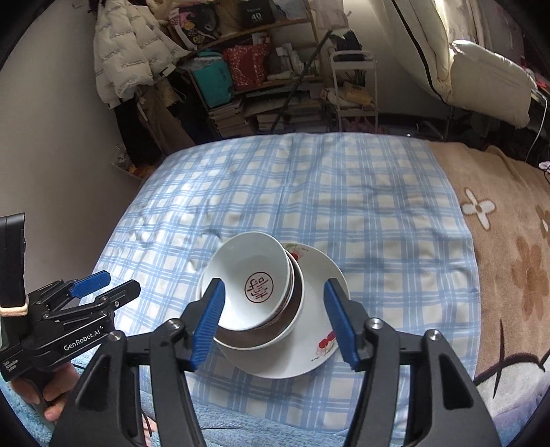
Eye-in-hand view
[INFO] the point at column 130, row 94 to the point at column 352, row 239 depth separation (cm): 36.5
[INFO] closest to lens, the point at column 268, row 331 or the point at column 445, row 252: point at column 268, row 331
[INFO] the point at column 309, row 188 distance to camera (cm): 38.3
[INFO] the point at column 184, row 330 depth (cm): 7.4
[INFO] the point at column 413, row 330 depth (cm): 20.4
